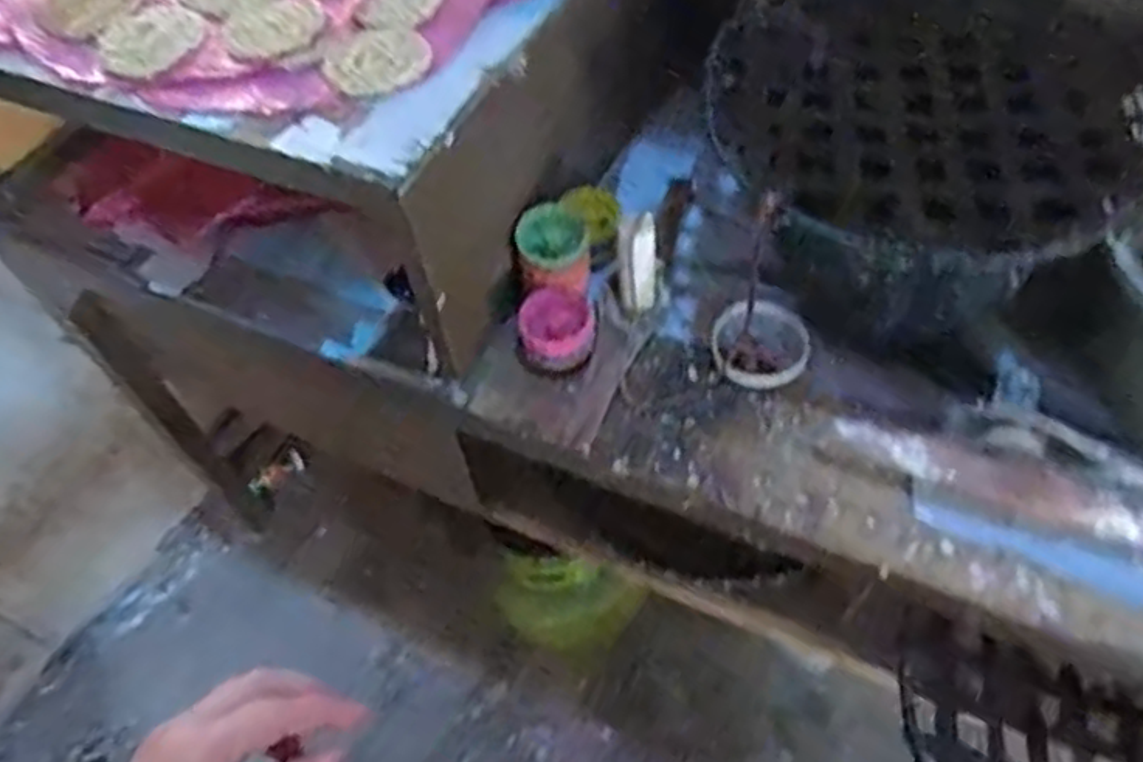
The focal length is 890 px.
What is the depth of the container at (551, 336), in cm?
78.7
